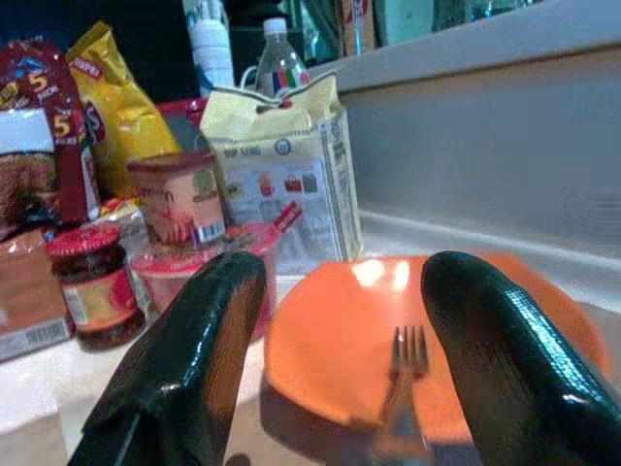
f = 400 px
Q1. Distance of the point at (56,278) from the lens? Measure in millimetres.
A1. roughly 351 mm

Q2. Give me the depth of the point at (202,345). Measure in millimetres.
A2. roughly 63 mm

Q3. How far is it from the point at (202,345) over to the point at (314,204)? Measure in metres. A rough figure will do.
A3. roughly 0.37 m

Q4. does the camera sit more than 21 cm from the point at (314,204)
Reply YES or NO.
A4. YES

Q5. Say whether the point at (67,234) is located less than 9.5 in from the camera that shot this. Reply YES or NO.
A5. NO

